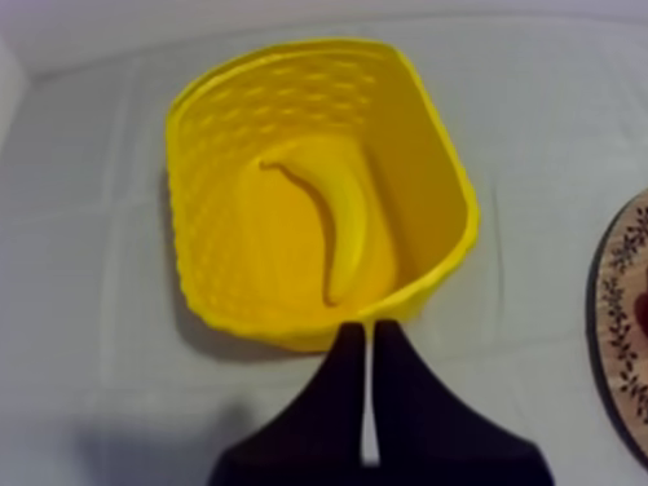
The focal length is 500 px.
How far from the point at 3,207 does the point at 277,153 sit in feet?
1.125

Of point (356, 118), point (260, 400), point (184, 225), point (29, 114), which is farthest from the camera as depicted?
point (29, 114)

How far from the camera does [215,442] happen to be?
14.11 inches

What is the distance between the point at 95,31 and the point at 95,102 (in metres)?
0.105

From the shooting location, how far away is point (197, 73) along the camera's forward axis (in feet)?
1.823

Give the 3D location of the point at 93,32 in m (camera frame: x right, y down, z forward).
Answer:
(-0.308, -0.276, 0.568)

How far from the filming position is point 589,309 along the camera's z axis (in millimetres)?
375

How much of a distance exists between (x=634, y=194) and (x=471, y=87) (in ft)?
0.671

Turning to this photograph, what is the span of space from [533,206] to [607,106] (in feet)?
0.572

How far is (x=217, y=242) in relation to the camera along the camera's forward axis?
37.1 cm

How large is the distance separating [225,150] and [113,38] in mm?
325

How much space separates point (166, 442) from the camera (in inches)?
14.24

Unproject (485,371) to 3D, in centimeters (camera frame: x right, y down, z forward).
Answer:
(12.4, 10.0, 36.3)

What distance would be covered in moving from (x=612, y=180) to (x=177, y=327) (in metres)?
0.426

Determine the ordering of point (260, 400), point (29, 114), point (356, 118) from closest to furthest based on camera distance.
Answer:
point (260, 400) < point (356, 118) < point (29, 114)

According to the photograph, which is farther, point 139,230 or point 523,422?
point 139,230

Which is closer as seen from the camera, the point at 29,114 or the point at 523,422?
the point at 523,422

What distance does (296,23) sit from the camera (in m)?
0.581

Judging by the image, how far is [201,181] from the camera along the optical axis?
0.374m

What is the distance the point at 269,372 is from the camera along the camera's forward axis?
382mm

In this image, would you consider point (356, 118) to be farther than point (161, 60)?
No

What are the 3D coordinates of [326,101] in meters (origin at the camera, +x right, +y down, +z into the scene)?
(0.001, -0.120, 0.414)

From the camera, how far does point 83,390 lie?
0.389 m
